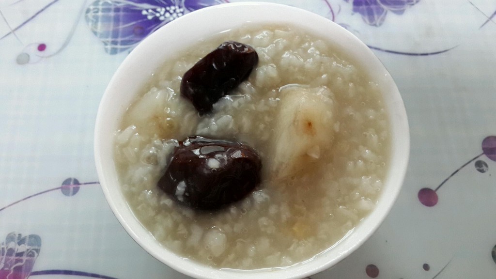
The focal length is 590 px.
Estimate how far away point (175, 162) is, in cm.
20.2
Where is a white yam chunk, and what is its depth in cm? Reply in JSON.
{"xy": [302, 128], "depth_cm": 20.2}
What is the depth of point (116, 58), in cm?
27.5
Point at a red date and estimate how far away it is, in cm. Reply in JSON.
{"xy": [210, 173], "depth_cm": 19.5}
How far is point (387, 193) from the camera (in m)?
0.205
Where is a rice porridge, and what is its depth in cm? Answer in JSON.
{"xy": [288, 139], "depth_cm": 20.5}
